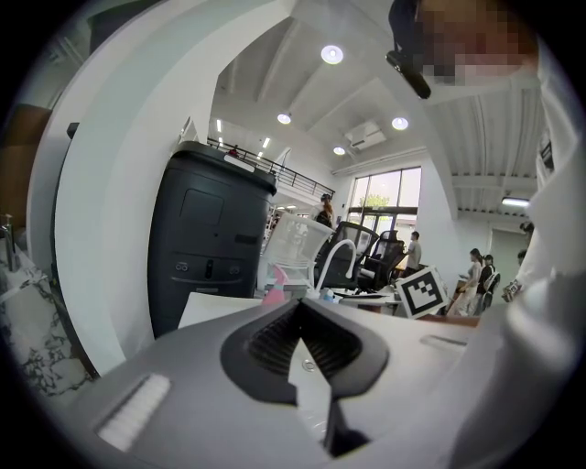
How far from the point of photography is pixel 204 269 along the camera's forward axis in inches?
20.17

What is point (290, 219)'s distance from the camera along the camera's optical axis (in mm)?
815

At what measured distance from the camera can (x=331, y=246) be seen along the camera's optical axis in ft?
3.618

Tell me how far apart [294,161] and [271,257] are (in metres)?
5.973

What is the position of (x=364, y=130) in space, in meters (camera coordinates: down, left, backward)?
(-3.655, -2.456, -3.924)

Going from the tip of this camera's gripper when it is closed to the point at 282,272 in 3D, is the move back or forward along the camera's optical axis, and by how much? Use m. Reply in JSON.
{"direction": "forward", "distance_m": 0.321}

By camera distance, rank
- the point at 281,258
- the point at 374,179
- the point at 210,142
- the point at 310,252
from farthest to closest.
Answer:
the point at 374,179, the point at 210,142, the point at 310,252, the point at 281,258

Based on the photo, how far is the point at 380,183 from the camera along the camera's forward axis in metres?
5.088

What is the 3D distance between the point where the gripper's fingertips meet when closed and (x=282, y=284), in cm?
34.2

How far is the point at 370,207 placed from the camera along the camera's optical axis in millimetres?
5328

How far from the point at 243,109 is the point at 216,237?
5.878 metres

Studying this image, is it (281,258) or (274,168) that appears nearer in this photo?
(281,258)

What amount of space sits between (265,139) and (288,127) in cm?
111.9

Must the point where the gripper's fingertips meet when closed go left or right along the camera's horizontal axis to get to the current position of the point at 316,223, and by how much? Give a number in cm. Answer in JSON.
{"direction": "right", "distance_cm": 12.9}

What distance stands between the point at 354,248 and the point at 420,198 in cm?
493.1

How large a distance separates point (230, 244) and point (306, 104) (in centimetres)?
548.3

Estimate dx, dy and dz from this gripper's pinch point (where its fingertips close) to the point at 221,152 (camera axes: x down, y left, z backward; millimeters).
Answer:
(-347, 279, -314)

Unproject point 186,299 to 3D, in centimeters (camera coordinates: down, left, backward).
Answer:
(28.2, 46.6, -46.4)

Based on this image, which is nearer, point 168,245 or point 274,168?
point 168,245

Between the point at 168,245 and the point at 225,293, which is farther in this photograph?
the point at 225,293

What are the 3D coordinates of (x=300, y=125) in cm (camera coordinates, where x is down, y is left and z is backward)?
(-432.9, -20.3, -467.7)

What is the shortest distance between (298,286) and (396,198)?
212.52 inches

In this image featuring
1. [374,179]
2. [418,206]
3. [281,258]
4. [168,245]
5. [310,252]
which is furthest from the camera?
[374,179]

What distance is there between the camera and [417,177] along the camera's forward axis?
376.4 centimetres

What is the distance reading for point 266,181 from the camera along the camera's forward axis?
601 mm

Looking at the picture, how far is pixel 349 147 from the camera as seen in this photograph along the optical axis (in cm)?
508.8

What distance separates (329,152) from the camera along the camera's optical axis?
604.0cm
